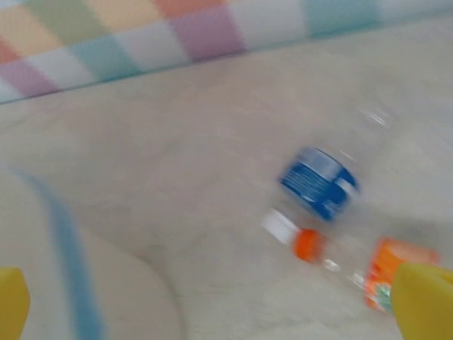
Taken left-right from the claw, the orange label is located 15.9 cm to the right.
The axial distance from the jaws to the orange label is 16.7 cm.
